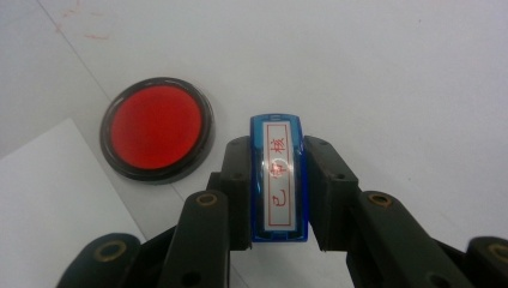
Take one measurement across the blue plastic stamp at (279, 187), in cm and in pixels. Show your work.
True size ≈ 4.4 cm
Edge pixels: (278, 114), (280, 240)
Size in the image = √((280 − 278)² + (240 − 114)²) = 126 px
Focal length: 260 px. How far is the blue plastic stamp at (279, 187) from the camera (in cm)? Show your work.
Depth = focal length × true size ÷ size in the image = 260 × 4.4 ÷ 126 = 9.1 cm
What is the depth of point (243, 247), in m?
0.078
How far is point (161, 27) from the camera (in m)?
0.202
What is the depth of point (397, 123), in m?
0.170
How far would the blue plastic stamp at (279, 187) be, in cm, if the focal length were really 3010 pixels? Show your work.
Depth = focal length × true size ÷ size in the image = 3010 × 4.4 ÷ 126 = 105.1 cm
